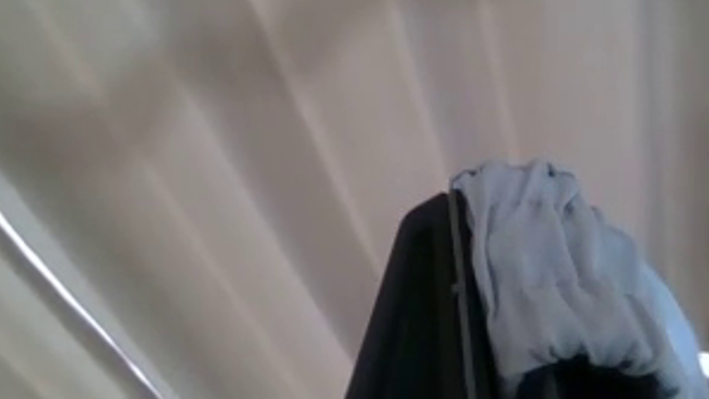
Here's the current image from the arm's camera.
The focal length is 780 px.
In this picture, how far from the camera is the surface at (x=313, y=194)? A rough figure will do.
31 inches

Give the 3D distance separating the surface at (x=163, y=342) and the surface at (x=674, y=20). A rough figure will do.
24 inches

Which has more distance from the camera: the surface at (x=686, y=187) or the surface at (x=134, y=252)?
The surface at (x=686, y=187)

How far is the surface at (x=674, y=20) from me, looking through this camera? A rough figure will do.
31 inches

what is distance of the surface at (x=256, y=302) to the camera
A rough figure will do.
33 inches

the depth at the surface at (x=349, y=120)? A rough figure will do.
29 inches

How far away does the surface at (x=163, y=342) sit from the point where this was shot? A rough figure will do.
32 inches

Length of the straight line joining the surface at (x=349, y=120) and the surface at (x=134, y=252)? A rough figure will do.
9 inches

